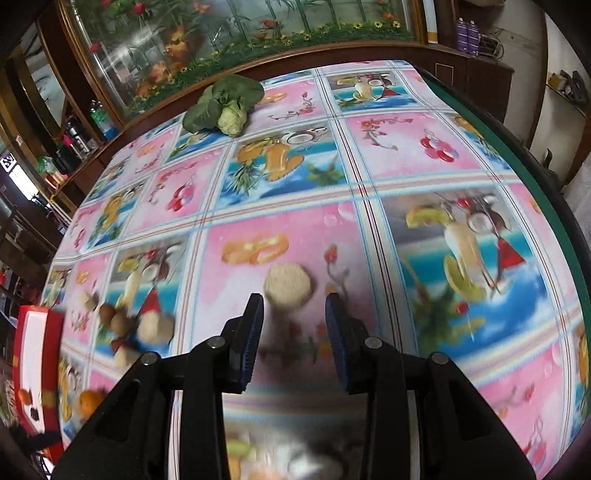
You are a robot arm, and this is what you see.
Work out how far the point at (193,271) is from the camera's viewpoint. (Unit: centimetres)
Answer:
17.3
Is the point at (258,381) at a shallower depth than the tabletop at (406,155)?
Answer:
yes
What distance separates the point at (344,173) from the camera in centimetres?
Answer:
19.3
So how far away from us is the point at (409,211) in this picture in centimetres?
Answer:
15.4
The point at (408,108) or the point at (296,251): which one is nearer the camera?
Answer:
point at (296,251)
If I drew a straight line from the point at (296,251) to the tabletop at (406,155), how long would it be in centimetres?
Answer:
14.5
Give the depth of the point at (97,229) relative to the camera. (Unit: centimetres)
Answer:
28.2
